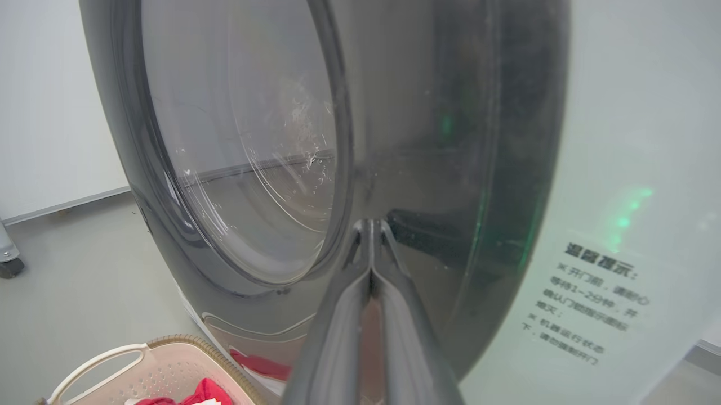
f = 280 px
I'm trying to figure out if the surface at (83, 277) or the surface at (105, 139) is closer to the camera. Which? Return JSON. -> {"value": "surface at (83, 277)"}
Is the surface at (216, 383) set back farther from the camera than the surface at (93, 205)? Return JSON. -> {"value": false}
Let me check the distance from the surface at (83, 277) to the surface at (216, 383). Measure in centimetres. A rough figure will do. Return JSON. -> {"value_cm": 58}
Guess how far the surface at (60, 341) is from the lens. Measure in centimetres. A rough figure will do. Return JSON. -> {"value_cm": 50}
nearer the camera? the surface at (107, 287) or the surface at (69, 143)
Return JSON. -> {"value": "surface at (107, 287)"}
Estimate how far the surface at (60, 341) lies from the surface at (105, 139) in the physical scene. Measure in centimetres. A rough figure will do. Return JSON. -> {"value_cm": 61}
